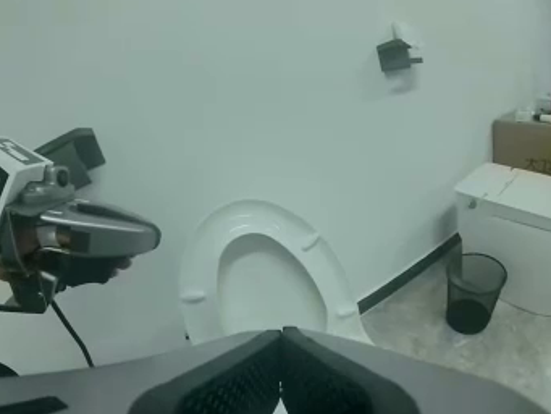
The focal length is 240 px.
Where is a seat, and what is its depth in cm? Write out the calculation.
Location: (254, 270)
Endpoints: (179, 272), (343, 270)
Size in pixels = √((343 - 179)² + (272 - 270)²) = 164 px
Physical size ≈ 35.0 cm
Depth = focal length × physical size / size in pixels = 240 × 35.0 / 164 = 51.2 cm
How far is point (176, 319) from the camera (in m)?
0.750
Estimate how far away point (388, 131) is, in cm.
86.6
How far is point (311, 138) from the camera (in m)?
0.760
